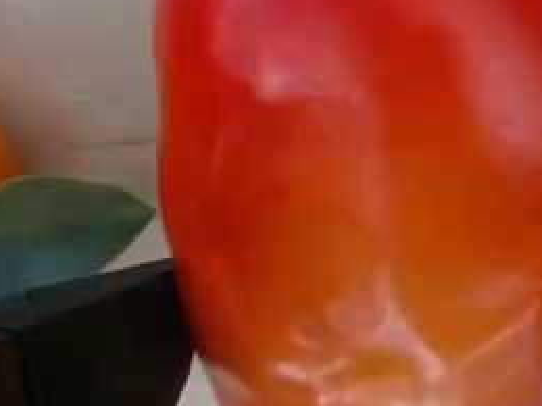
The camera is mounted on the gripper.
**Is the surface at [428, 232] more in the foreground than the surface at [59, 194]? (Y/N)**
Y

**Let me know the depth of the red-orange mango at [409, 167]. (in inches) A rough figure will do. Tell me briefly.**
3 inches.

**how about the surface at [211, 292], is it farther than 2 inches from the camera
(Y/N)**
Y

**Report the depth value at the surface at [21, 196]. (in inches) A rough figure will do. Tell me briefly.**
I'd say 4 inches.

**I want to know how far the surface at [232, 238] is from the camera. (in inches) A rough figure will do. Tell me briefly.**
Around 3 inches.

